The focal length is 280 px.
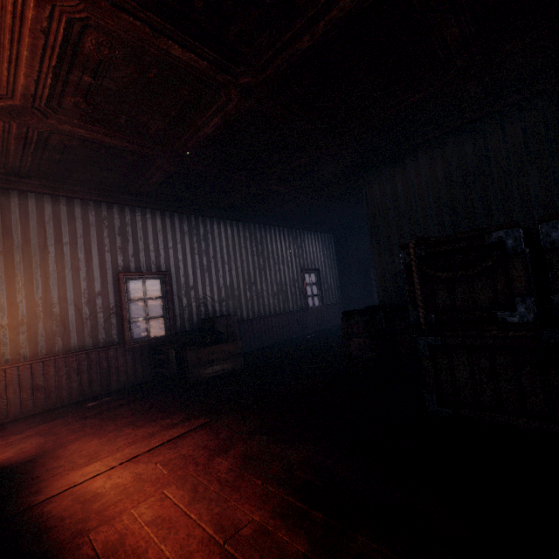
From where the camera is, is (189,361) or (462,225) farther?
(189,361)

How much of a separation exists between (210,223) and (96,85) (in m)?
4.53

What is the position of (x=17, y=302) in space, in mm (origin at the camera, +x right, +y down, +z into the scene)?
(-4321, 382, 4617)

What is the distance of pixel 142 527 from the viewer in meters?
1.86

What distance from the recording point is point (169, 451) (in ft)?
9.25

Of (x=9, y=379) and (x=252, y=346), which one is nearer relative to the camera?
(x=9, y=379)

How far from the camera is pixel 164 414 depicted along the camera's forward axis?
151 inches

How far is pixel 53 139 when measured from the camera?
3.88 metres

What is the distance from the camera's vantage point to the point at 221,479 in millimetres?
2271

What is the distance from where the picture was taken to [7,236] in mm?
4629

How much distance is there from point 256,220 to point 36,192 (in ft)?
17.1

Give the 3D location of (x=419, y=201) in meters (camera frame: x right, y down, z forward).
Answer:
(2.49, -1.39, 4.96)

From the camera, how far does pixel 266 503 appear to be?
6.37ft

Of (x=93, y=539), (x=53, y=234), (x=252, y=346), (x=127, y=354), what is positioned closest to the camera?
(x=93, y=539)

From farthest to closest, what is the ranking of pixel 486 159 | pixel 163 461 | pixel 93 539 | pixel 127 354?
pixel 127 354, pixel 486 159, pixel 163 461, pixel 93 539

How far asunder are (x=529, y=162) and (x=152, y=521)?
19.3ft

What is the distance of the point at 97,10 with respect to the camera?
233 centimetres

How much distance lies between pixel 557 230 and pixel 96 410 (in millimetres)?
5917

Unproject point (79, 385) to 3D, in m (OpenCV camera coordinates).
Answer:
(-3.59, 1.91, 5.03)

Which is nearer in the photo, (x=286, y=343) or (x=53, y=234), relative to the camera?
(x=53, y=234)

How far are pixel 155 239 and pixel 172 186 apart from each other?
133cm

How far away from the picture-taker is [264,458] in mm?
2494

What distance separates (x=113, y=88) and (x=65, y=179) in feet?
8.99
